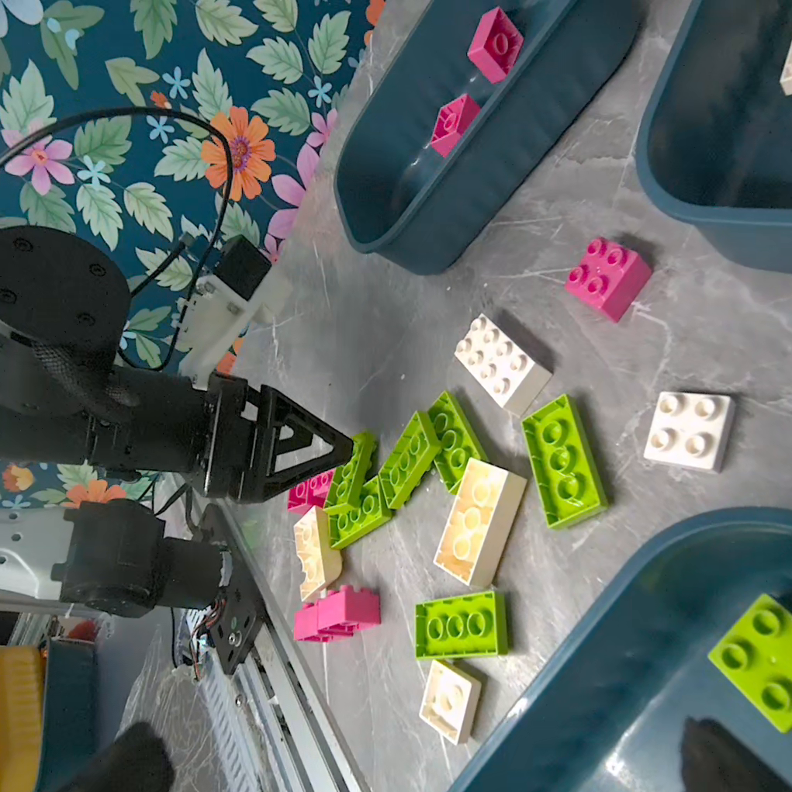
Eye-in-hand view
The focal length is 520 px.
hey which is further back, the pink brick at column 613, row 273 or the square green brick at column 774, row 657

the pink brick

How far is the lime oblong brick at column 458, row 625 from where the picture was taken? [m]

0.306 meters

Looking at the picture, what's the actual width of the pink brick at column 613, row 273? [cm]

3.5 centimeters

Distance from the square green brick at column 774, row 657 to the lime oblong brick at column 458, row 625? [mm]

161 millimeters

